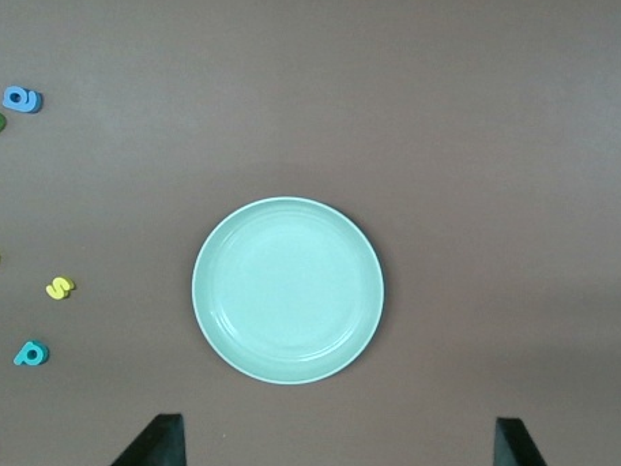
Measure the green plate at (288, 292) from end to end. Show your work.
Real span ≈ 20.0 cm
Edge pixels: (192, 300), (383, 281)
Apparent span = sqrt((383 - 192)^2 + (300 - 281)^2) = 192 px
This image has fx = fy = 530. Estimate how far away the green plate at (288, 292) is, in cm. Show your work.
Depth = focal length * real span / apparent span = 530 * 20.0 / 192 = 55.2 cm
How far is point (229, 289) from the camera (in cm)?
56.5
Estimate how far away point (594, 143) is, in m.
0.558
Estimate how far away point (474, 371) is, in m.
0.585
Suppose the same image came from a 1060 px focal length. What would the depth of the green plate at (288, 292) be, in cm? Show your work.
Depth = focal length * real span / apparent span = 1060 * 20.0 / 192 = 110.4 cm
